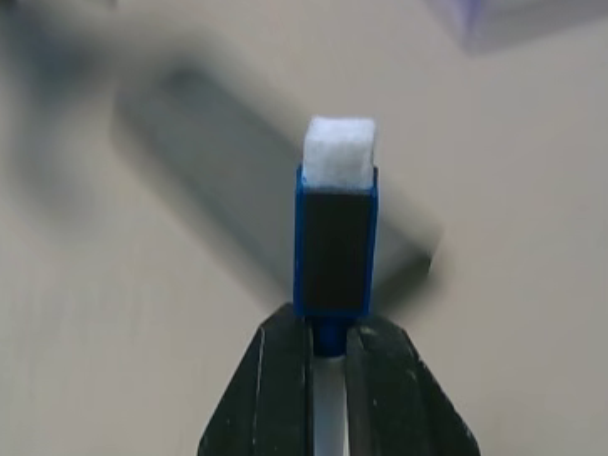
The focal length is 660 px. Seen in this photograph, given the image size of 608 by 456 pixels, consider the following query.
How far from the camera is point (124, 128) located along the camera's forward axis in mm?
336

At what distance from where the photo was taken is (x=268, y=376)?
0.330ft

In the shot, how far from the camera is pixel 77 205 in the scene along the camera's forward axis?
1.004 feet

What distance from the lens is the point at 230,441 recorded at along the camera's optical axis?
89 mm

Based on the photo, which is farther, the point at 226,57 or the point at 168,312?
the point at 226,57

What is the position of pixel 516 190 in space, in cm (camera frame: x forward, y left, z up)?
(30.1, -9.5, 1.6)

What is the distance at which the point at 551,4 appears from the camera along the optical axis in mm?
341

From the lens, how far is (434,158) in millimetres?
315

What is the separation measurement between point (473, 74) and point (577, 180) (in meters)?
0.081

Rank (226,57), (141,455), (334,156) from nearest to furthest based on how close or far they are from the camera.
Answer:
(334,156)
(141,455)
(226,57)

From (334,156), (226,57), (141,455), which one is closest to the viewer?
(334,156)

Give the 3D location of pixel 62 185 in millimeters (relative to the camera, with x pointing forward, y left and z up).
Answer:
(314, 116, 21)

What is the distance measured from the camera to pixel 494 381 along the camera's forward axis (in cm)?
24.7

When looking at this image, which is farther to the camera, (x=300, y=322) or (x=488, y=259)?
(x=488, y=259)

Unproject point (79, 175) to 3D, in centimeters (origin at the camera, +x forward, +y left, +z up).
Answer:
(31.7, 10.9, 2.6)

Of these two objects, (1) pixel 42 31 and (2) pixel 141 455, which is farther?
(1) pixel 42 31

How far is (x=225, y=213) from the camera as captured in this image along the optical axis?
268 mm

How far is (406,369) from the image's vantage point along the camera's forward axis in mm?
103

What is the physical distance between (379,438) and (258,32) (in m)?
0.322

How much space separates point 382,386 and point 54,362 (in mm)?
196

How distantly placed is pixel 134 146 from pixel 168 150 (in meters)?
0.044

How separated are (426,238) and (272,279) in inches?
2.87

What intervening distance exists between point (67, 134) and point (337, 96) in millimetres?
139
